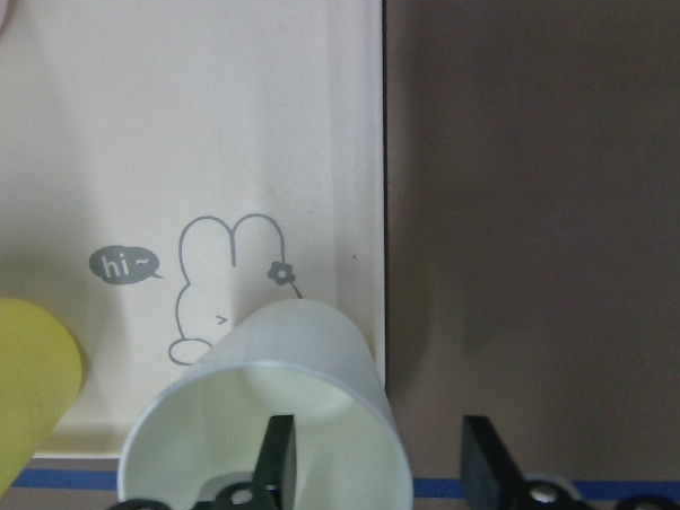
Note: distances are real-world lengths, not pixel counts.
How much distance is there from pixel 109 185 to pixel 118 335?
6.2 centimetres

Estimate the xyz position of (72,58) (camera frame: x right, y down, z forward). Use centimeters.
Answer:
(-9.8, -7.2, 19.3)

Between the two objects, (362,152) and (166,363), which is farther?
(166,363)

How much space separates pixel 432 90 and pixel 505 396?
5.05 inches

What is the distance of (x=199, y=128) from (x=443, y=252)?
0.105 meters

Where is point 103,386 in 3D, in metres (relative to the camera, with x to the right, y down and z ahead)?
(-0.101, 0.056, 0.224)

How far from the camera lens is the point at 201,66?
0.192 m

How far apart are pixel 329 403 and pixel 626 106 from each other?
16.3cm

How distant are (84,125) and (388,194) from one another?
118mm

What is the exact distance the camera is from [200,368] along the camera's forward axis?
0.440ft

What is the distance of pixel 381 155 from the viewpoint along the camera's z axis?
0.195 meters

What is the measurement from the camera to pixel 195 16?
7.38 inches

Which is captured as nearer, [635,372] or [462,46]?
[462,46]

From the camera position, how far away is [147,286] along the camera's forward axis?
21.3 centimetres

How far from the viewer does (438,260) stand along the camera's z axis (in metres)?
0.207

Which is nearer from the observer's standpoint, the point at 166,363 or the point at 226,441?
the point at 226,441

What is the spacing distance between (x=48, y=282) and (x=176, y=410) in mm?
93

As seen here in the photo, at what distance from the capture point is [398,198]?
0.662 ft

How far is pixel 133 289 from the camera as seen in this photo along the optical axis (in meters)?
0.213

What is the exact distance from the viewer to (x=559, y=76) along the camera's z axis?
188mm

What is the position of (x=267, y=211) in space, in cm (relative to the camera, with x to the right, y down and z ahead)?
(-2.8, -1.7, 20.3)
